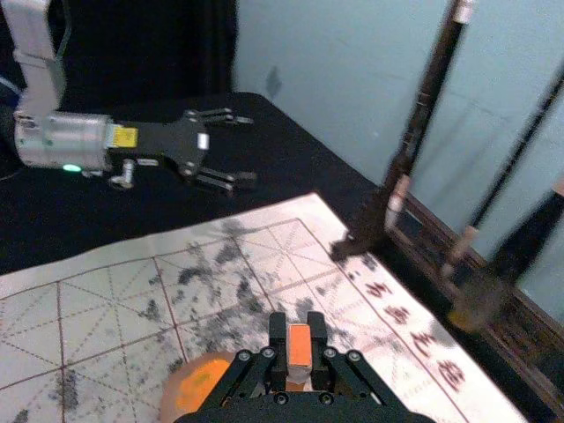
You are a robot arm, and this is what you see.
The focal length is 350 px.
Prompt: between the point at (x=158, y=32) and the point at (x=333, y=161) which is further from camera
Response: point at (x=158, y=32)

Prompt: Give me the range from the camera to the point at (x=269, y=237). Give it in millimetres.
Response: 448

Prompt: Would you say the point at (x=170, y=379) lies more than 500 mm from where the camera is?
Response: no

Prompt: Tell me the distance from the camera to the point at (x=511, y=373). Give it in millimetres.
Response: 324

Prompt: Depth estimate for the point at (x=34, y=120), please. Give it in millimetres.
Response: 308

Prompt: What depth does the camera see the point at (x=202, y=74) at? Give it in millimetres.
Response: 881

